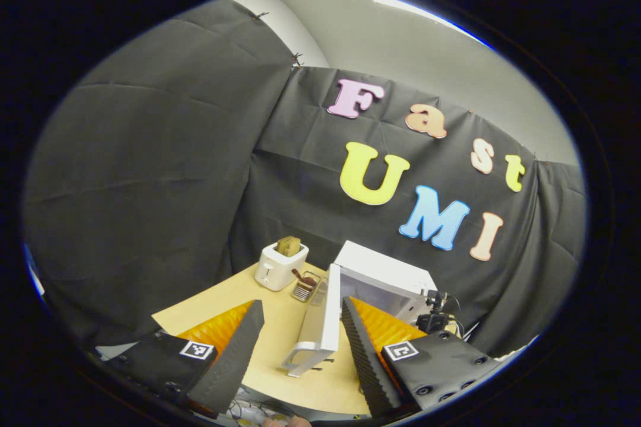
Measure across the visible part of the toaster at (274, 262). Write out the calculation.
Physical size ≈ 14.2 cm
Edge pixels: (260, 256), (293, 270)
Size in pixels = √((293 - 260)² + (270 - 256)²) = 36 px
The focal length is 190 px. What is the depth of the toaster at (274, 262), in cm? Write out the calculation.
Distance from the camera = focal length × physical size / size in pixels = 190 × 14.2 / 36 = 74.9 cm
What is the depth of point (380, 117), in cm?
89.7
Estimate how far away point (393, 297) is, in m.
0.658
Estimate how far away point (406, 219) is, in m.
0.947
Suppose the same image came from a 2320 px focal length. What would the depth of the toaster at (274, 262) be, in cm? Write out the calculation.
Distance from the camera = focal length × physical size / size in pixels = 2320 × 14.2 / 36 = 915.1 cm
